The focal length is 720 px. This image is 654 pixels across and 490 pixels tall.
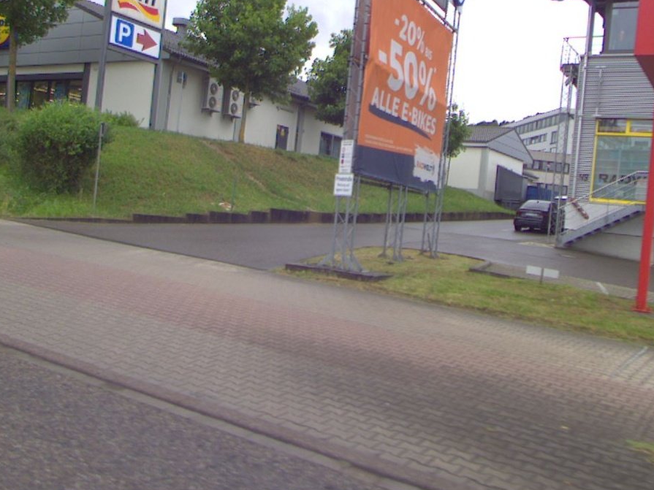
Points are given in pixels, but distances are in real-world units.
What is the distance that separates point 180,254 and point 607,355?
8.70 m

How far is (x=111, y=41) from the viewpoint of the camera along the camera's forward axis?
83.9 feet

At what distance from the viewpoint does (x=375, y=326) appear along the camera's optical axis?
909 cm

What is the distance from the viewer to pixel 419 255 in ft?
59.6

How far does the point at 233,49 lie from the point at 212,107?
5184 mm

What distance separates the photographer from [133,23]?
26.3 metres

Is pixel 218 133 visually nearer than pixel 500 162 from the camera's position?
Yes

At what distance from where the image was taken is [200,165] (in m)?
25.7

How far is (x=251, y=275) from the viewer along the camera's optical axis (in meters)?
12.7

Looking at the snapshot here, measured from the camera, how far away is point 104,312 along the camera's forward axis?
8.22 metres

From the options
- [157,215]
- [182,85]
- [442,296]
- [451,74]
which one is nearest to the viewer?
[442,296]

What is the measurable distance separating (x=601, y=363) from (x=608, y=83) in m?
19.9

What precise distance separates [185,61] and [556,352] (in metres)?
26.8

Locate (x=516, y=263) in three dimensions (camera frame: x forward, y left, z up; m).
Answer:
(19.86, -5.18, -0.48)

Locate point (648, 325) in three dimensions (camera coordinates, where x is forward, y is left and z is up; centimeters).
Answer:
(1068, -468, -112)

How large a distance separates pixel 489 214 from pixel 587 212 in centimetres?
1545

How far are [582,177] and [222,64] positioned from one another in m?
15.6

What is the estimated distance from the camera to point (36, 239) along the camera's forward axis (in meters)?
14.4

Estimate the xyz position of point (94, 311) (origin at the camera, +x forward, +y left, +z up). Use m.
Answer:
(8.18, 2.64, -0.72)

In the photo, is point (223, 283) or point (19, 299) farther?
point (223, 283)

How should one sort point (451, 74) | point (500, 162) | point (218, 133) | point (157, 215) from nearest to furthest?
1. point (451, 74)
2. point (157, 215)
3. point (218, 133)
4. point (500, 162)

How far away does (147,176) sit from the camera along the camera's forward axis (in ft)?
73.7

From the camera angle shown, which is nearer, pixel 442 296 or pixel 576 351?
pixel 576 351
